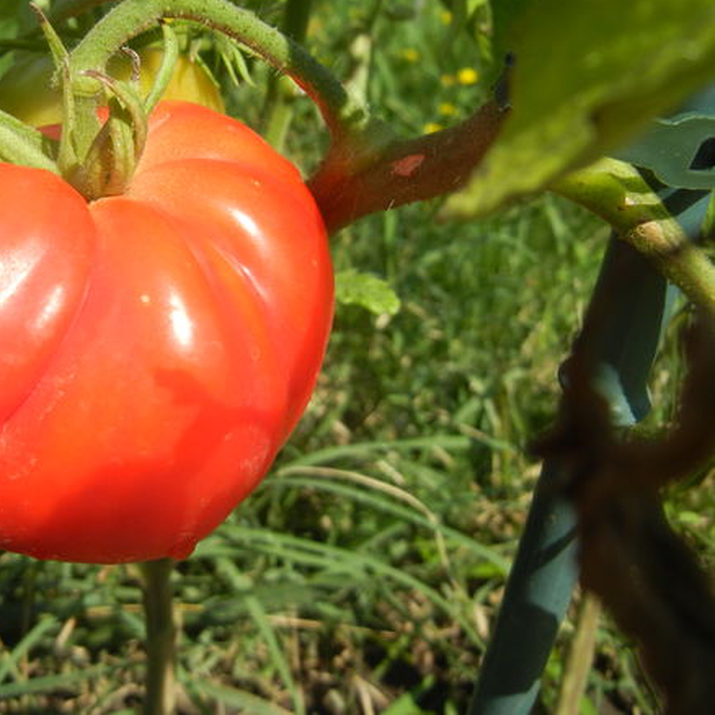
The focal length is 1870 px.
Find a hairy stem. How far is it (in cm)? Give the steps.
Position in the image: (242, 30)
Opposite edges: (108, 13), (389, 134)
Size in pixels = √((389 − 108)² + (134 − 13)²) = 306 px
True size ≈ 5.8 cm
Distance = focal length × true size ÷ size in pixels = 1870 × 5.8 ÷ 306 = 35.4 cm
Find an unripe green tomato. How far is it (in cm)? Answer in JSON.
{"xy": [46, 98], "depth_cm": 40.7}
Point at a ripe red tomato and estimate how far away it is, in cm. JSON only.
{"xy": [84, 338], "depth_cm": 32.9}
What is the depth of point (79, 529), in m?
0.33
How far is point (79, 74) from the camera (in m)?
0.34
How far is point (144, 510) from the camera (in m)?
0.33
